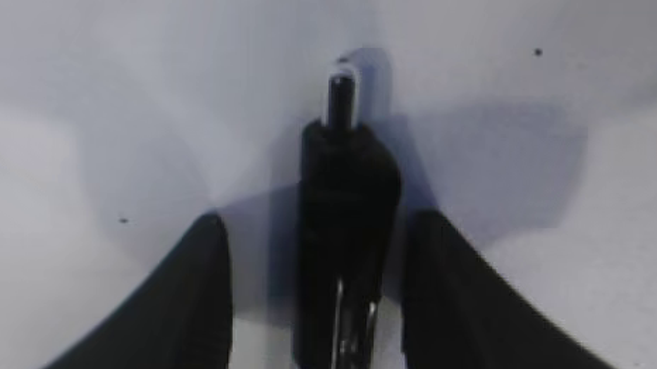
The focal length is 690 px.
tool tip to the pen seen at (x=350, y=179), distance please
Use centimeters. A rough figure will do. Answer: 2 centimeters away.
